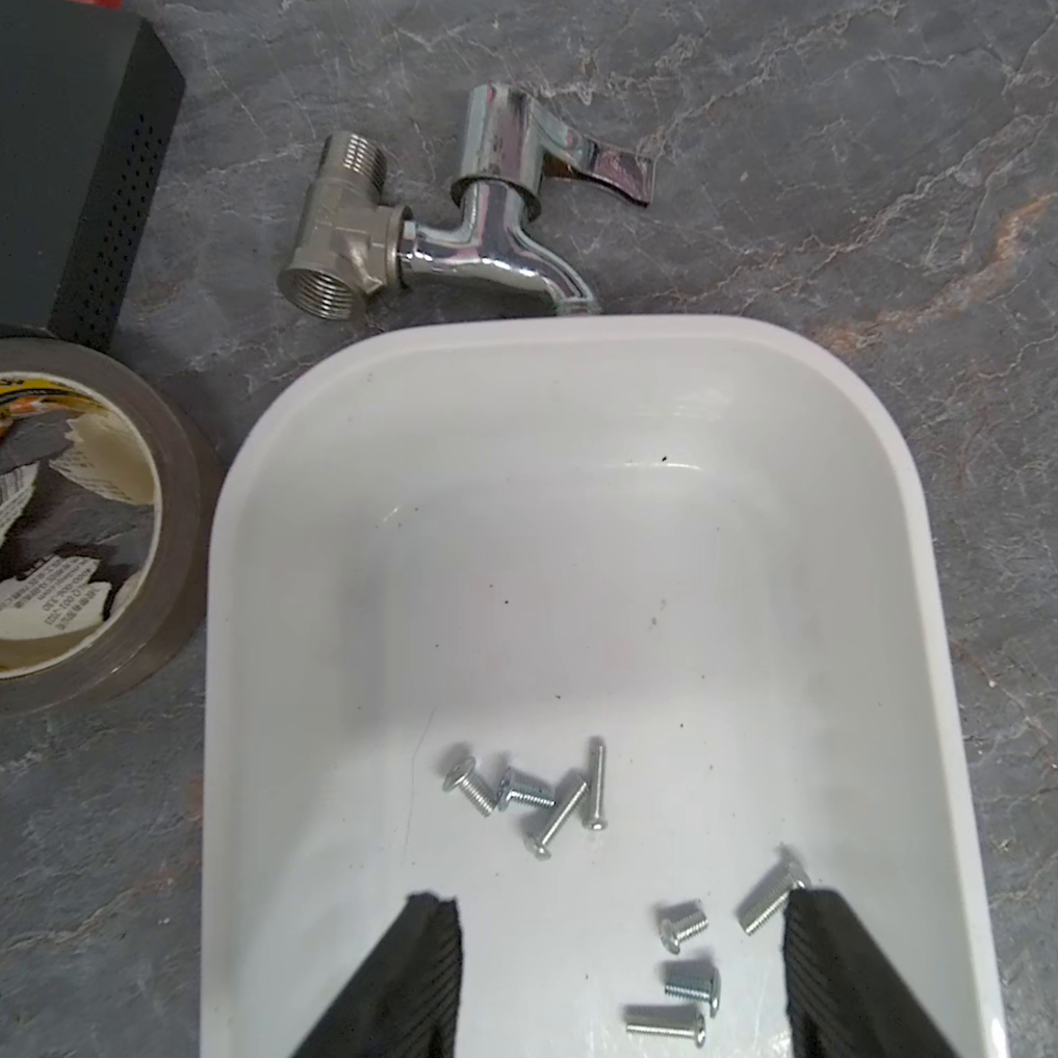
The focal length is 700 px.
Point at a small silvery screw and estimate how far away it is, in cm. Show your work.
Position in the image: (668, 1018)
Edges: (625, 1026), (704, 1026)
Apparent size = 704 - 625 = 79 px
Actual size ≈ 2.3 cm
Distance from the camera = focal length · actual size / apparent size = 700 · 2.3 / 79 = 20.4 cm
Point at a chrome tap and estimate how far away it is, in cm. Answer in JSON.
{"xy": [363, 252], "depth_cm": 21.1}
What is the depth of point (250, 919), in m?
0.15
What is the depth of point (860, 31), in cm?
26.6
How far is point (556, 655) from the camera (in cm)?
21.4
